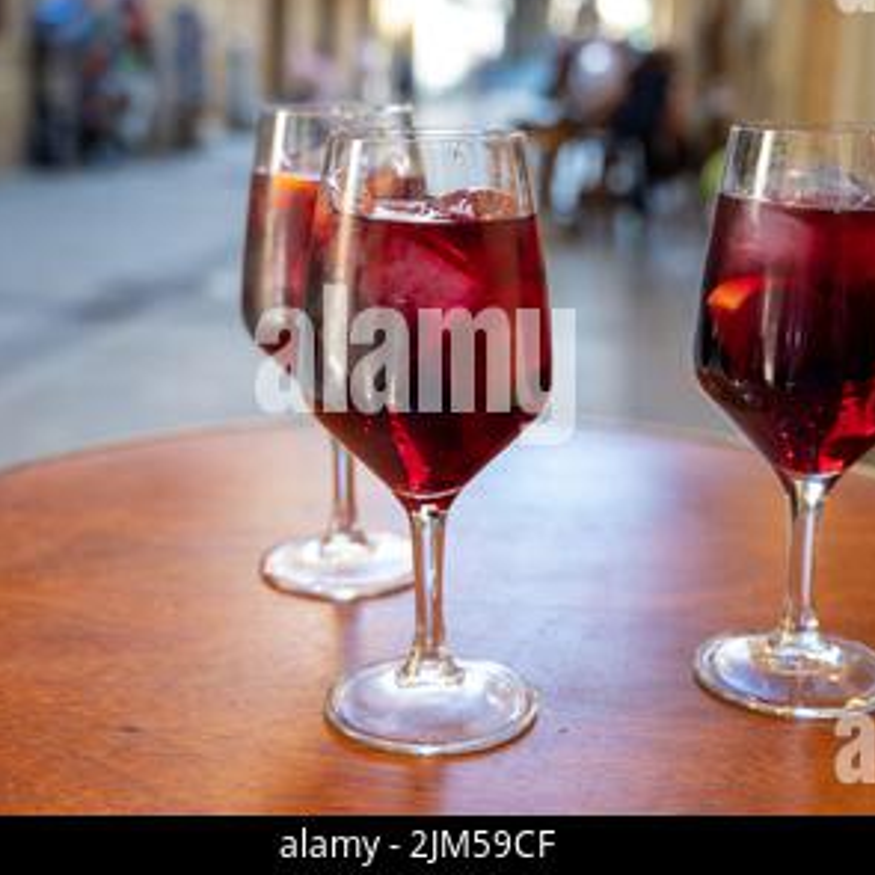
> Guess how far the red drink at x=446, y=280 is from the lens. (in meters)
Somewhere near 0.743m.
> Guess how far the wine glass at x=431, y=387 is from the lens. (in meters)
Somewhere near 0.749m.
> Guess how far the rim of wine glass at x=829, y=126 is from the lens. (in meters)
Somewhere near 0.795m.
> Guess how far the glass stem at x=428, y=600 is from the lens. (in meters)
Somewhere near 0.787m.
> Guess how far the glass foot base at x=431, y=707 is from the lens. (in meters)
Somewhere near 0.778m.
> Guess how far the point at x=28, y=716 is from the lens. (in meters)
Somewhere near 0.786m.
